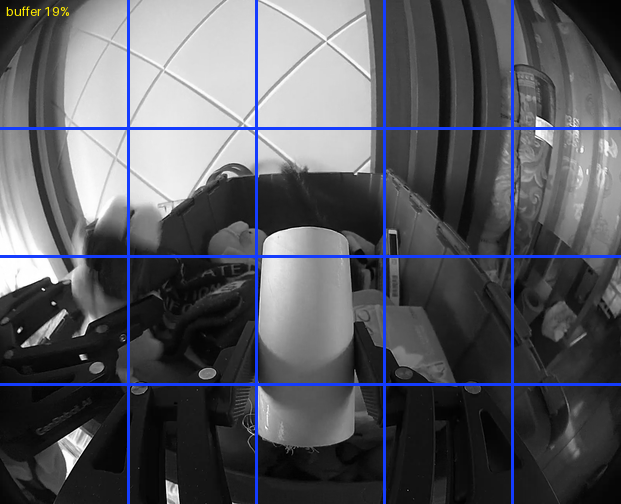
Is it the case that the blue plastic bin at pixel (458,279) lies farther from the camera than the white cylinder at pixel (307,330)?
yes
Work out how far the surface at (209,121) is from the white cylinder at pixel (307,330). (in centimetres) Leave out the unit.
81.8
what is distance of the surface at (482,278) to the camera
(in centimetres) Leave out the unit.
14.8
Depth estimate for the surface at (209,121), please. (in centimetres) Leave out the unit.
65.4
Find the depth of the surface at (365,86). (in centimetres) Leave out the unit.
56.0
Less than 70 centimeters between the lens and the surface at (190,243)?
yes
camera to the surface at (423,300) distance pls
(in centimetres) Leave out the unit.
25.8
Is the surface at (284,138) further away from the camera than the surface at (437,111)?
yes
